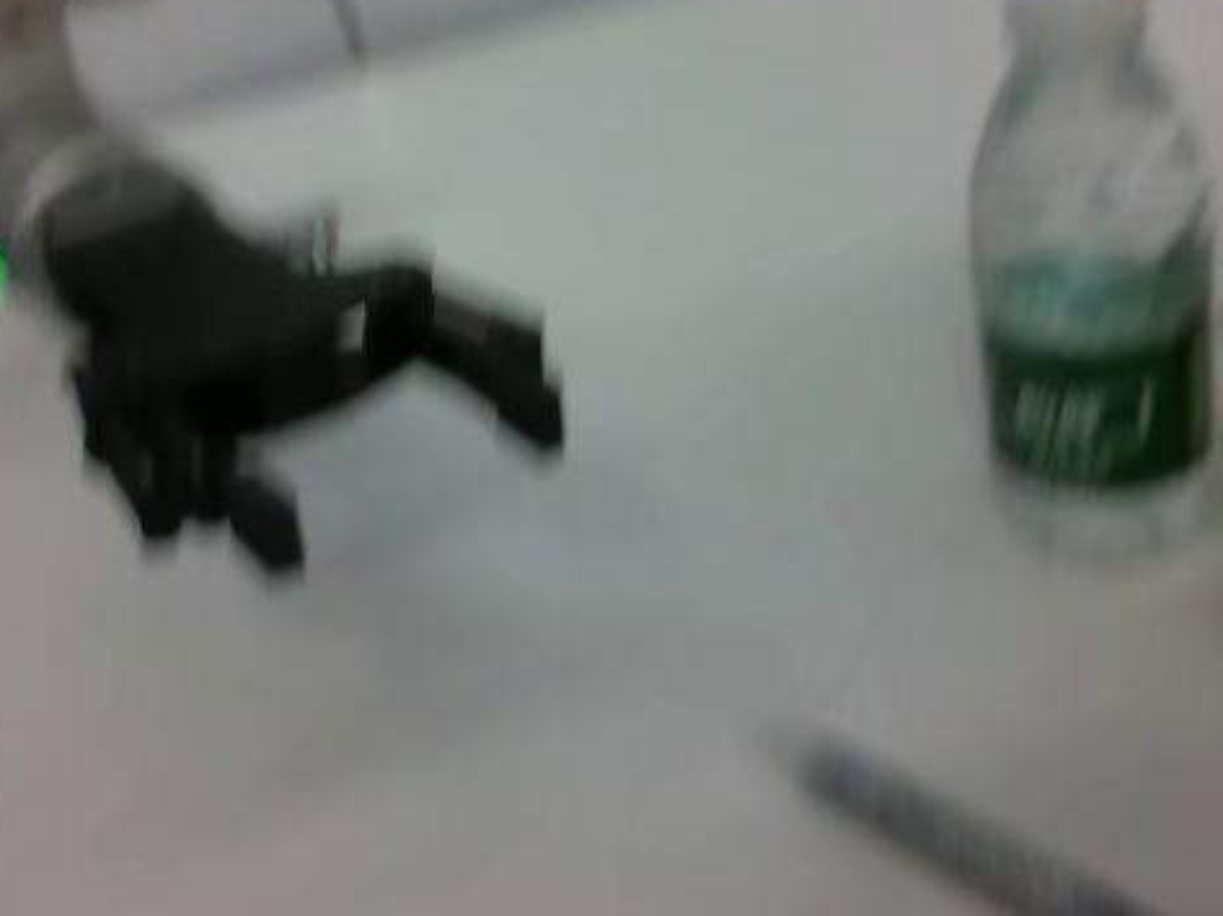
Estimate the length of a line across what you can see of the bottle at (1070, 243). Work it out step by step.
True span ≈ 5.7 cm
Edge pixels: (973, 243), (1211, 243)
Span in pixels = 1211 - 973 = 238 px
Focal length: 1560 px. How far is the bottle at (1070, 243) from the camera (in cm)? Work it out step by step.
Depth = focal length · true span / span in pixels = 1560 · 5.7 / 238 = 37.4 cm
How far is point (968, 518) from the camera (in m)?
0.474
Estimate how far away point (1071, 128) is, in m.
0.375
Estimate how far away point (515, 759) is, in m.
0.428
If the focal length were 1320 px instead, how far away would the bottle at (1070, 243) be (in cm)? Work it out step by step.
Depth = focal length · true span / span in pixels = 1320 · 5.7 / 238 = 31.6 cm
